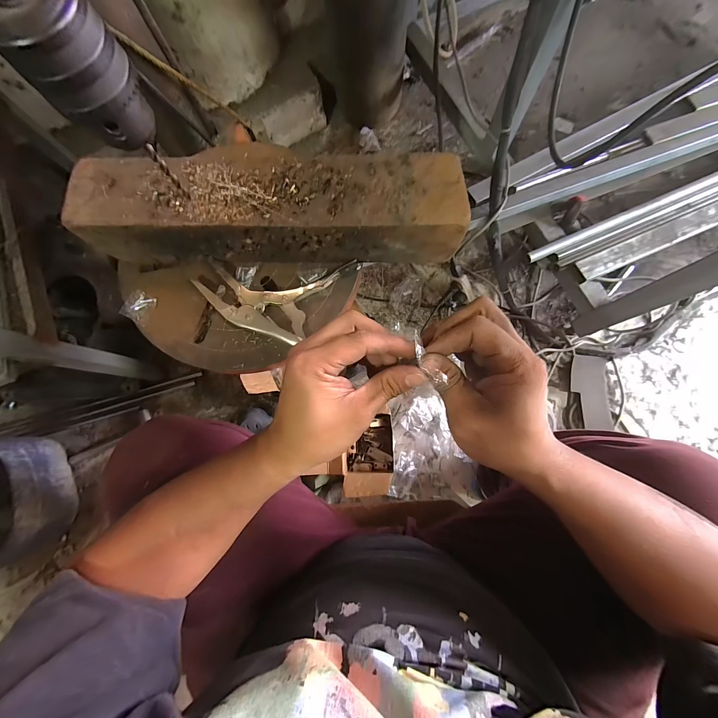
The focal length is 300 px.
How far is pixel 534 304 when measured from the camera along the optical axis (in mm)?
896

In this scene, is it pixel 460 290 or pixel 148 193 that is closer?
pixel 148 193

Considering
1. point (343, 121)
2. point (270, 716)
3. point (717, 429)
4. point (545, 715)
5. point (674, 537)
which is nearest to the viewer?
point (270, 716)

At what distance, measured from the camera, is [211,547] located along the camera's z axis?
28.0 centimetres

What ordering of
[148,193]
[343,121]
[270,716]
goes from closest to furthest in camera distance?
[270,716] < [148,193] < [343,121]

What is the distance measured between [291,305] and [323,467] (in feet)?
1.700

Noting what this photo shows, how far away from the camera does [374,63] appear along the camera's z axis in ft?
2.725

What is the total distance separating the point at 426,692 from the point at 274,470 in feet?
0.630

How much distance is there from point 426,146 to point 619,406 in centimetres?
98.4

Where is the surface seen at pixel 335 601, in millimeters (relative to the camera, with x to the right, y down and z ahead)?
(-23, 245, 306)

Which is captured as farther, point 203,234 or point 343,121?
point 343,121

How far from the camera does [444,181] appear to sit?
302mm

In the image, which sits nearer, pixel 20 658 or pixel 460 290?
pixel 20 658

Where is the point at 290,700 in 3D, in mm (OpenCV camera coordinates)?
(-43, 214, 190)

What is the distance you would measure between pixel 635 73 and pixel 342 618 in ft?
5.418

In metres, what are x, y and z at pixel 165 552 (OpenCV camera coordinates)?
(-0.167, 0.167, 0.263)

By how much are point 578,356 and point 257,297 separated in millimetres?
871

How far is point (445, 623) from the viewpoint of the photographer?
285 mm

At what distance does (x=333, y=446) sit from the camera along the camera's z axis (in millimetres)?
246

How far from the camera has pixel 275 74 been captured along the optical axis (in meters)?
0.917

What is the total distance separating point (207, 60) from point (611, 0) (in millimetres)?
1366

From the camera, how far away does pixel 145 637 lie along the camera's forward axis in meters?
0.236

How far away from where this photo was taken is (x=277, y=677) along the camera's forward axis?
0.209 m
